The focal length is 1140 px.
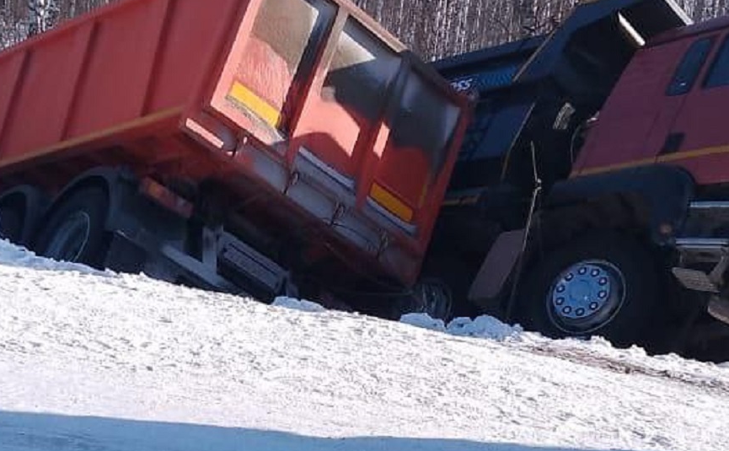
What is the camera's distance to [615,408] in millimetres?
5844

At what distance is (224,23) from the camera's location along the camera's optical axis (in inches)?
293

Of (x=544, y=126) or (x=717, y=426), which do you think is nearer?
(x=717, y=426)

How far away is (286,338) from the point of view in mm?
6172

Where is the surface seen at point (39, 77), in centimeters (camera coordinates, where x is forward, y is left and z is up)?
(974, 279, 127)

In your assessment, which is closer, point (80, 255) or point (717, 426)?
point (717, 426)

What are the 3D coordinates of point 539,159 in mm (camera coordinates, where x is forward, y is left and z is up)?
(9132, -1400, 525)

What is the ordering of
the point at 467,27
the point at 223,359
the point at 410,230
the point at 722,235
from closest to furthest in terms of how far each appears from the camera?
1. the point at 223,359
2. the point at 722,235
3. the point at 410,230
4. the point at 467,27

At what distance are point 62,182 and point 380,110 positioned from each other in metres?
3.05

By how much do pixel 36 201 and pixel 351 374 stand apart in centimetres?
471

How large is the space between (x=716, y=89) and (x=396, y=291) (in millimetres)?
2792

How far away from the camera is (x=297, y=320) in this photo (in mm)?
6673

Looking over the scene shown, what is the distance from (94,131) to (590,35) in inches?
157

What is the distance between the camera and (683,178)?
7.52m

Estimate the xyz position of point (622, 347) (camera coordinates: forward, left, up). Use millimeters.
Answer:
(7728, -1743, -826)

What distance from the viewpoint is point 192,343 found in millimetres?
5743

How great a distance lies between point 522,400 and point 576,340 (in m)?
1.95

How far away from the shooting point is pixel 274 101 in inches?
305

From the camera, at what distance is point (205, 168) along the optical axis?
26.0ft

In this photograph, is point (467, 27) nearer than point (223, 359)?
No

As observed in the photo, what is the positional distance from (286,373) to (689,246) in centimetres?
308

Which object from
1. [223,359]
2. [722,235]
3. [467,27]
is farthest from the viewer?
[467,27]

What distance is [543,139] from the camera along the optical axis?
919cm
